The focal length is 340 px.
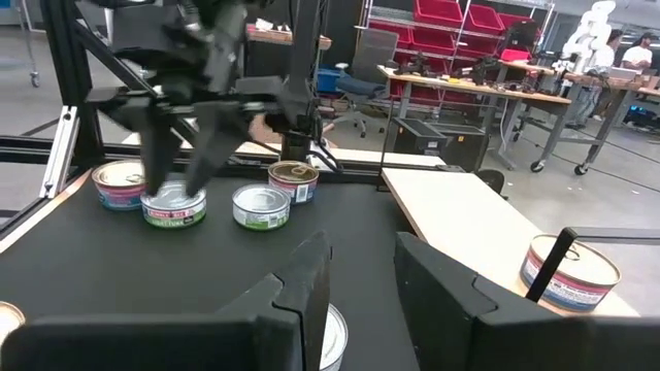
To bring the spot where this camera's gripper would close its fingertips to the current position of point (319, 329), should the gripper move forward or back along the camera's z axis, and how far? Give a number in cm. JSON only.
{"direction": "back", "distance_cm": 2.1}

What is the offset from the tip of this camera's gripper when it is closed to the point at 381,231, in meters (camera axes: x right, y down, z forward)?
(0.063, 0.052, 0.416)

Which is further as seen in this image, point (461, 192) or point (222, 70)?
point (461, 192)

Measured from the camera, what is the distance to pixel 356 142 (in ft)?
10.939

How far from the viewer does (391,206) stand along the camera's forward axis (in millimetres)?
603

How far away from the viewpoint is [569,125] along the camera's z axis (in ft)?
12.116

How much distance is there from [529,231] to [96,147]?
71.7 centimetres

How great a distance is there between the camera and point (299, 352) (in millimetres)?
62

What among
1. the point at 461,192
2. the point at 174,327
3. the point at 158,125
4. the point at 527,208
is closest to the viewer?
the point at 174,327

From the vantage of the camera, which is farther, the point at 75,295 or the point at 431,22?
the point at 431,22

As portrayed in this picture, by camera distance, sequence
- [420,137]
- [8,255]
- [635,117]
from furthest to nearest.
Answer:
1. [635,117]
2. [420,137]
3. [8,255]

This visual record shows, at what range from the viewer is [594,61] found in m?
3.009

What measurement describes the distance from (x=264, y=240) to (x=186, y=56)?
271 millimetres

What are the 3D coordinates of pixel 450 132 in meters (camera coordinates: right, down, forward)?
(0.800, -0.374, 2.304)

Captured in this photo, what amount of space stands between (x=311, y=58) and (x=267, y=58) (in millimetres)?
2575

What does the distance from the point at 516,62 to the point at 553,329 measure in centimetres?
431.9

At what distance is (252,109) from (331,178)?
0.380 metres

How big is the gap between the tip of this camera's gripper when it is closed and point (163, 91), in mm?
266

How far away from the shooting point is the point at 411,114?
3.693 metres

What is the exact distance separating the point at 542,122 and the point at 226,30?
166.79 inches

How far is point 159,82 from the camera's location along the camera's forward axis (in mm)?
291

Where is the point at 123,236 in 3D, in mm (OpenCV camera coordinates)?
(-273, 65, 429)

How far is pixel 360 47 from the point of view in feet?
11.342

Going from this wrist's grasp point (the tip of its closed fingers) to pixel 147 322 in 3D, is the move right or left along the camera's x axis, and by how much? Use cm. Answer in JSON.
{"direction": "left", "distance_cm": 3.0}

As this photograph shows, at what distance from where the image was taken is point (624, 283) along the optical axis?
193.4 centimetres

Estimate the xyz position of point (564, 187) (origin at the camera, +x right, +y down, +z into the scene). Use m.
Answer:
(2.193, 0.004, 3.157)

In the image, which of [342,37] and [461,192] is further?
[342,37]
